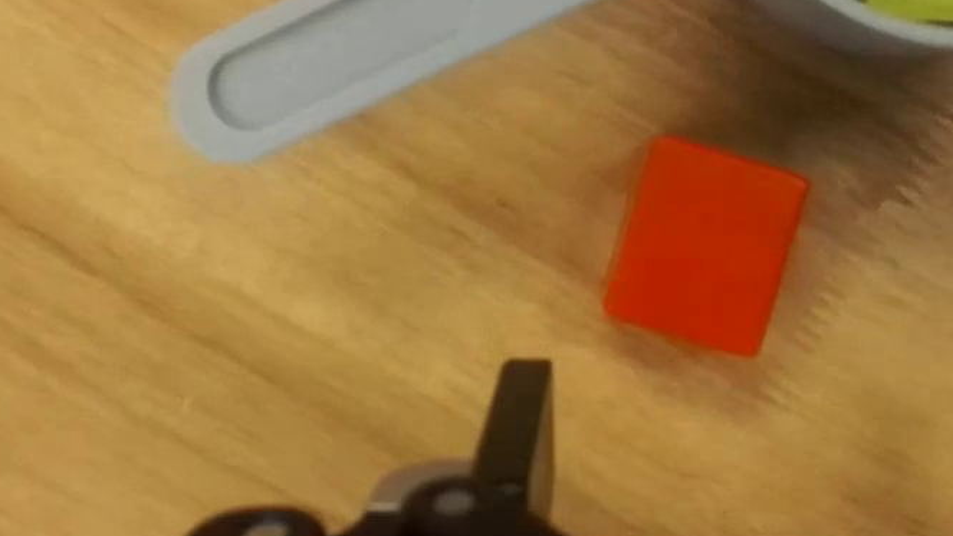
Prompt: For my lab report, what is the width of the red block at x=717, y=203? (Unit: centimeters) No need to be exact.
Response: 3 centimeters

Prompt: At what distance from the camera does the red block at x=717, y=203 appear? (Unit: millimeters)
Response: 177 millimeters

